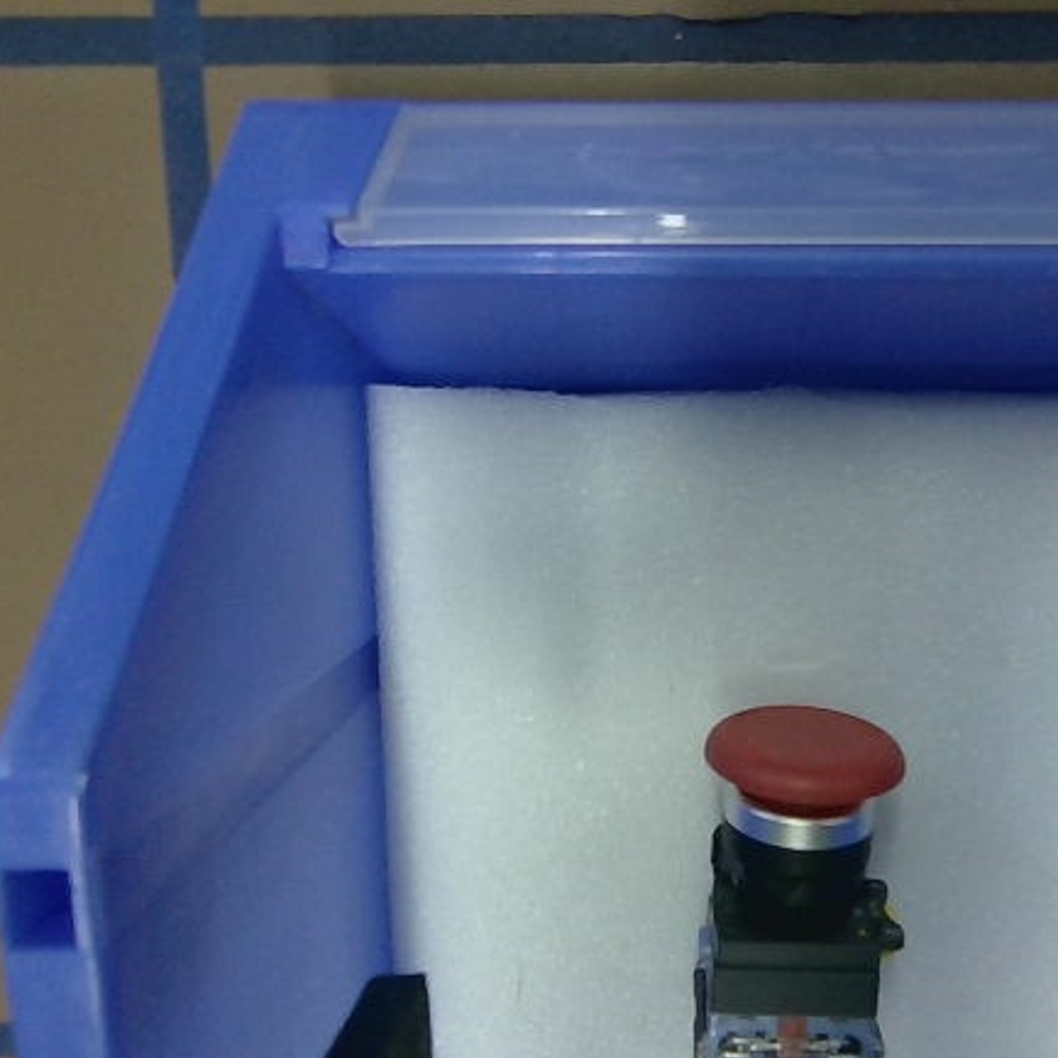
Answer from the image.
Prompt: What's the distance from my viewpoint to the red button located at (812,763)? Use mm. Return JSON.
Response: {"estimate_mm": 208}

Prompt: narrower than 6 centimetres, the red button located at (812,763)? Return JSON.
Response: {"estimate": true}

